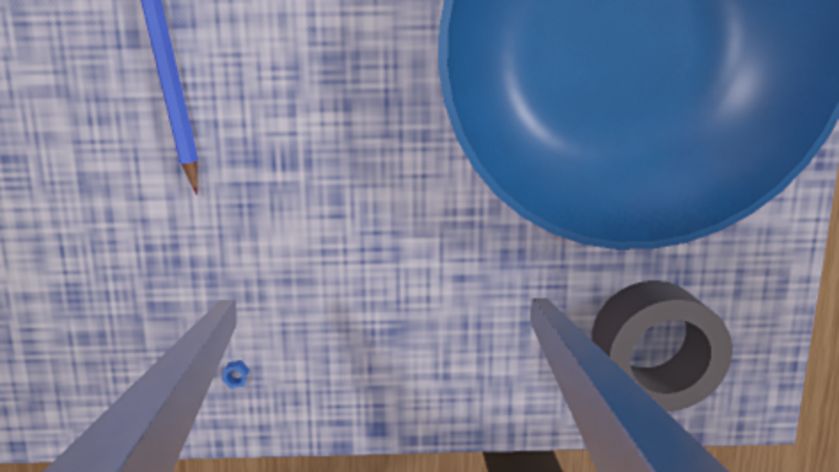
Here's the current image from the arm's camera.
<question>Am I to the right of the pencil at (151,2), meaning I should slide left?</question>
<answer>yes</answer>
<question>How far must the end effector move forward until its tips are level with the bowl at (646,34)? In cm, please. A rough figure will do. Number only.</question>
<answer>7</answer>
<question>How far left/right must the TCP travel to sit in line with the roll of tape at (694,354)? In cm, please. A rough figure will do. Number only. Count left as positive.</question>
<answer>-13</answer>
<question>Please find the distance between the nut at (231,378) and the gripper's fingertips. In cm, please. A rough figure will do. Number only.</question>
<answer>12</answer>
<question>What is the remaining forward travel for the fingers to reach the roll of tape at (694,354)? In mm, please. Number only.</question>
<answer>64</answer>
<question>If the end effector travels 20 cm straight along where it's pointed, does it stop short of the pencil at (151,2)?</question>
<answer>no</answer>
